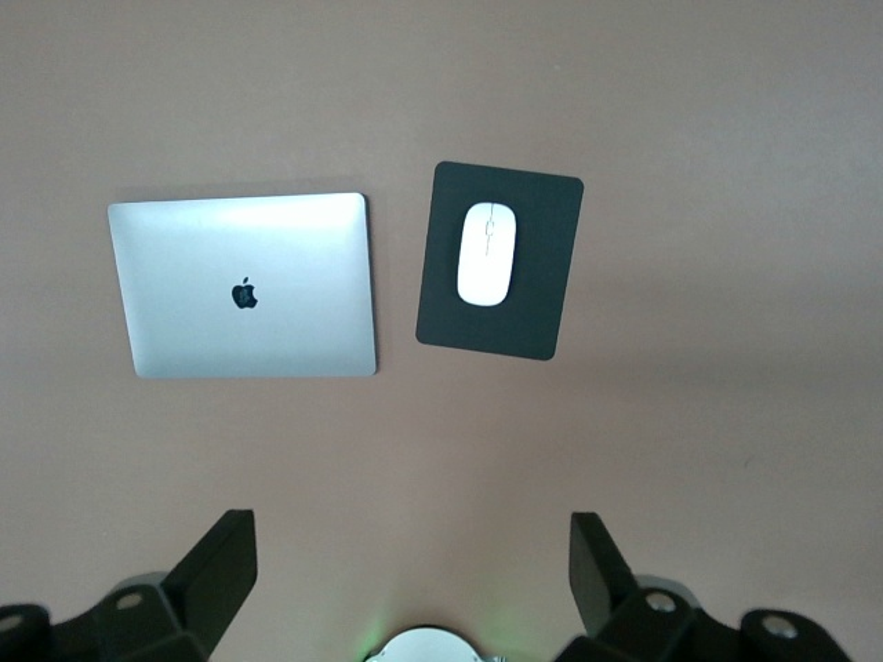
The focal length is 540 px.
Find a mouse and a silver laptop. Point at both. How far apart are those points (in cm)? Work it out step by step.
Mouse: at (489, 226), depth ~ 58.3 cm
Silver laptop: at (240, 286), depth ~ 62.4 cm
Difference across the image ~ 29.3 cm
Depth difference = 62.4 - 58.3 = 4.1 cm
Straight-line distance = sqrt(difference across the image**2 + depth difference**2) = sqrt(29.3**2 + 4.1**2) = 29.6 cm
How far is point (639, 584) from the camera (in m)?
0.12
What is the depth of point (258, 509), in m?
0.70
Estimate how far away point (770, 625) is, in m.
0.10
